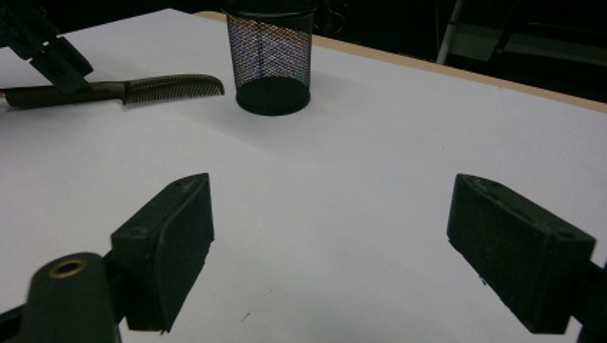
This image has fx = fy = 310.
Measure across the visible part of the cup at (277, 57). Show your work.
Physical span ≈ 7.4 cm
Edges: (232, 57), (309, 57)
Apparent span = 309 - 232 = 77 px
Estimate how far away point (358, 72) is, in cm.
40.6
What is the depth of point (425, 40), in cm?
183.3
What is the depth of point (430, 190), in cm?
24.5
